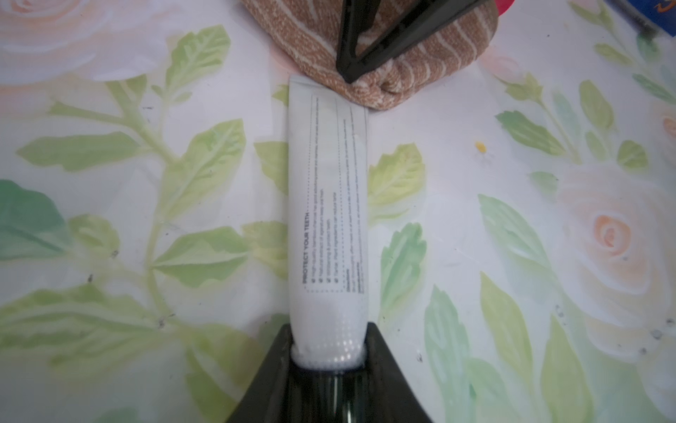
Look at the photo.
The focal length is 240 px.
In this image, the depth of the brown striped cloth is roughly 14.4 cm.
